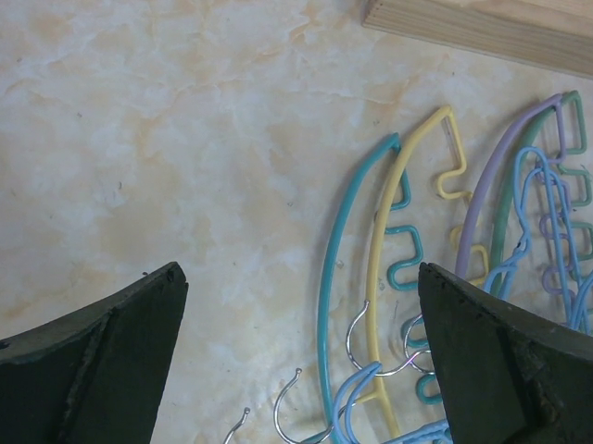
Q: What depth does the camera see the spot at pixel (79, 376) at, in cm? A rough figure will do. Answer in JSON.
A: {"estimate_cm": 8}
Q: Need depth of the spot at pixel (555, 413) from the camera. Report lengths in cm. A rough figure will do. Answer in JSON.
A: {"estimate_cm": 7}
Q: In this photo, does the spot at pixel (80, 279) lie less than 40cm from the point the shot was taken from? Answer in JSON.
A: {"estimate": true}
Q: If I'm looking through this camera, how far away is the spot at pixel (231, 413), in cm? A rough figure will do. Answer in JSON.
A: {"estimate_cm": 30}
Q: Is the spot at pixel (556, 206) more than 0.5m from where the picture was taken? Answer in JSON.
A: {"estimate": false}
